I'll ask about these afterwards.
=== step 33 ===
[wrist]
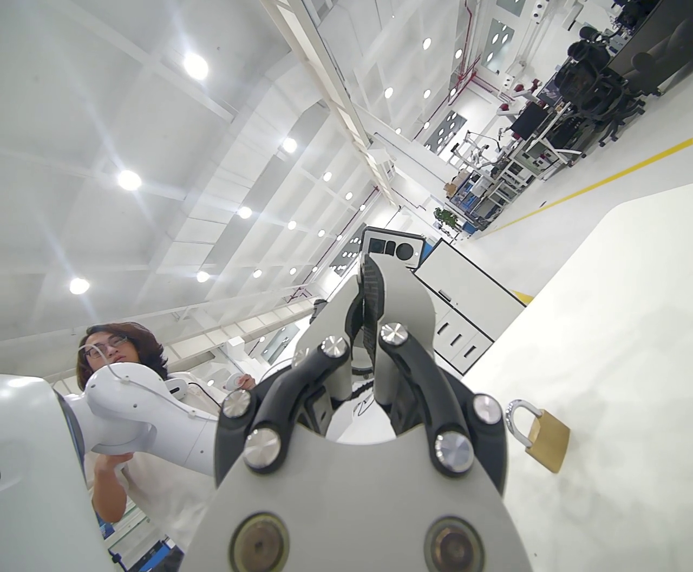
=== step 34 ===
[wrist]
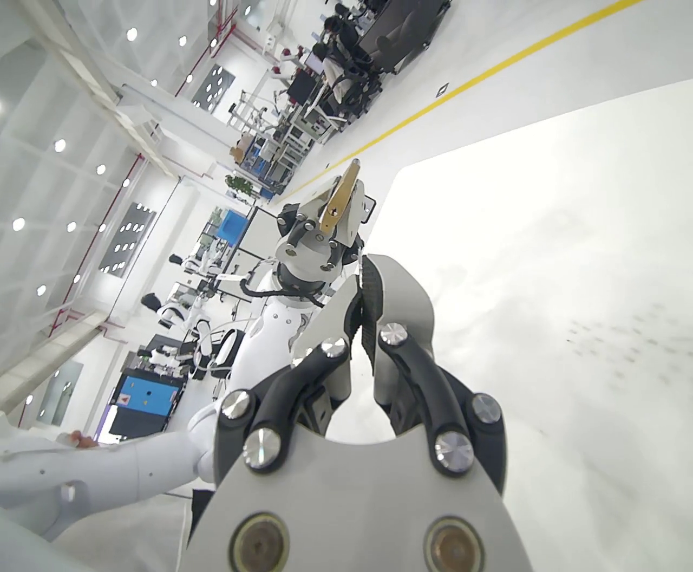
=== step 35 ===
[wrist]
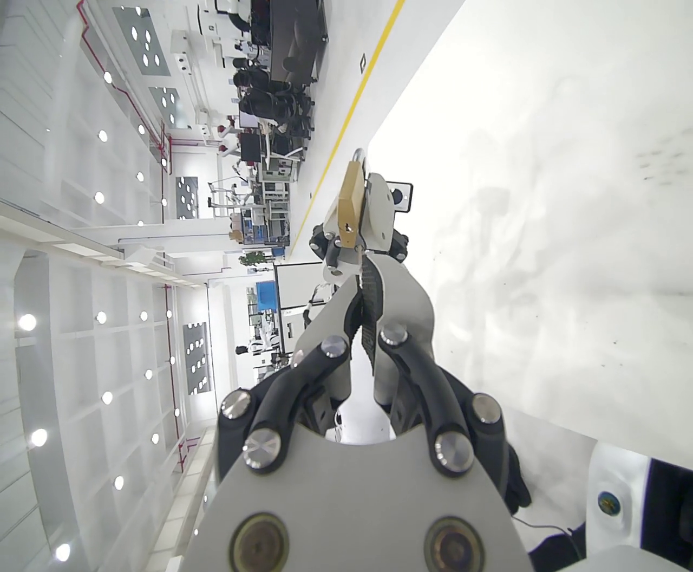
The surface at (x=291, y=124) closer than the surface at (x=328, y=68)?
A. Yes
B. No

B.

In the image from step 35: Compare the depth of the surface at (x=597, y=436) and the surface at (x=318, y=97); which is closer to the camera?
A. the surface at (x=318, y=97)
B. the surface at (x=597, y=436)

B.

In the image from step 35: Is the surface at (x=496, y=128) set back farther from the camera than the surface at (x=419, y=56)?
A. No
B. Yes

A.

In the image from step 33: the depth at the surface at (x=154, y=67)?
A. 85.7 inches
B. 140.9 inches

A.

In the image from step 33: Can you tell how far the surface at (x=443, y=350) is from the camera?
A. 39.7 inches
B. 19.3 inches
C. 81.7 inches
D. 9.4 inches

C.

